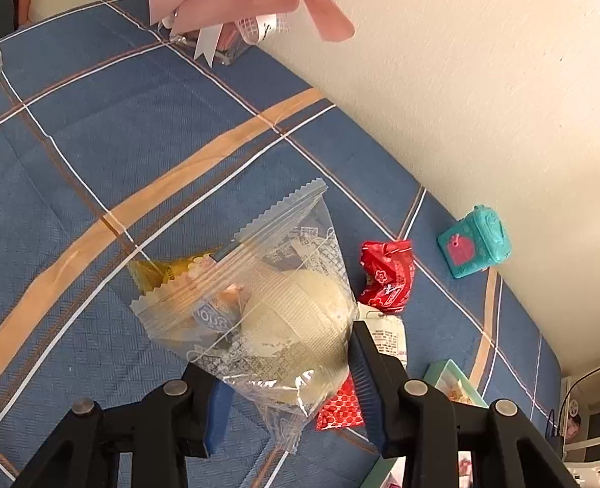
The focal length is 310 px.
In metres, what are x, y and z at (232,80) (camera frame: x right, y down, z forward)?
(-0.091, -0.224, 0.381)

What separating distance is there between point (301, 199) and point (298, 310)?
0.044 meters

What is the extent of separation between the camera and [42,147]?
0.714 feet

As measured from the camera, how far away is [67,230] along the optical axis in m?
0.207

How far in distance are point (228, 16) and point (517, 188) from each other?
493 mm

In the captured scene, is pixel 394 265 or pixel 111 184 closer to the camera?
pixel 111 184

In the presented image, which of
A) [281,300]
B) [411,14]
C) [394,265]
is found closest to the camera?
[281,300]

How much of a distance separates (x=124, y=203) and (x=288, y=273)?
207 mm

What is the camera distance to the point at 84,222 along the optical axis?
0.218 meters

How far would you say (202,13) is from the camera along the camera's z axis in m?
0.255

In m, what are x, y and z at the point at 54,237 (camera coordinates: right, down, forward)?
(-0.200, -0.007, 0.200)

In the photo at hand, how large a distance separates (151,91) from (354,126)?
0.994 feet

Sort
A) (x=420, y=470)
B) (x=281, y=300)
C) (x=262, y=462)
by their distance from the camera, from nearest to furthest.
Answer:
(x=420, y=470)
(x=281, y=300)
(x=262, y=462)

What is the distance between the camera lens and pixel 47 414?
0.470 feet

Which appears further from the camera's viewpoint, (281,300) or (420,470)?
(281,300)

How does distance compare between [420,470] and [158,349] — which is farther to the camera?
[158,349]

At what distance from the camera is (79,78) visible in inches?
10.51

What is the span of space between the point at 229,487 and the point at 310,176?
328mm

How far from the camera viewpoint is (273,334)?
0.321 ft

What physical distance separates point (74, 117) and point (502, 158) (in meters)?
0.591

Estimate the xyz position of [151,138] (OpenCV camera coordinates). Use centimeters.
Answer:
(-15.2, -10.9, 28.3)

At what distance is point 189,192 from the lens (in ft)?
0.917

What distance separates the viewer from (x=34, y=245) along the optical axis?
18.7cm
